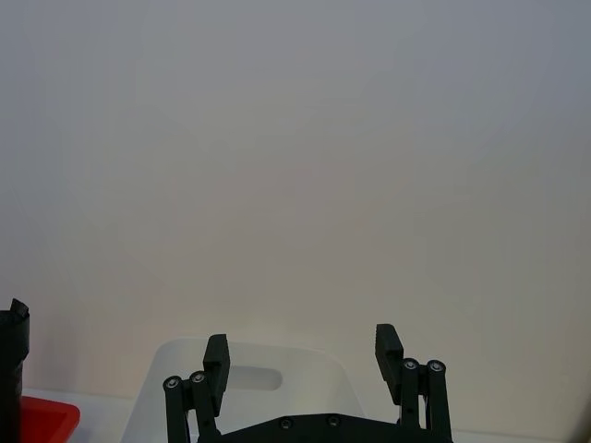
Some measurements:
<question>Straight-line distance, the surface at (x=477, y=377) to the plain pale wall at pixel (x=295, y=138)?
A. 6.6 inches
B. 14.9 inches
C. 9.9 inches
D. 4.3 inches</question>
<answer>B.</answer>
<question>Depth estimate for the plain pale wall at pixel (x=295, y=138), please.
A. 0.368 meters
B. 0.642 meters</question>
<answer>A.</answer>
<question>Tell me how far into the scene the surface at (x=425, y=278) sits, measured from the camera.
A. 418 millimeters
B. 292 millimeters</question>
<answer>A.</answer>
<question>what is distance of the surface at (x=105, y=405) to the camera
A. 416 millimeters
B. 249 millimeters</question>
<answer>A.</answer>
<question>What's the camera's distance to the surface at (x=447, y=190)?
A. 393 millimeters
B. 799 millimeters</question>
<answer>A.</answer>
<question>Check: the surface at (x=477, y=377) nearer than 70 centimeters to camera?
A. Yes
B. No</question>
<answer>A.</answer>
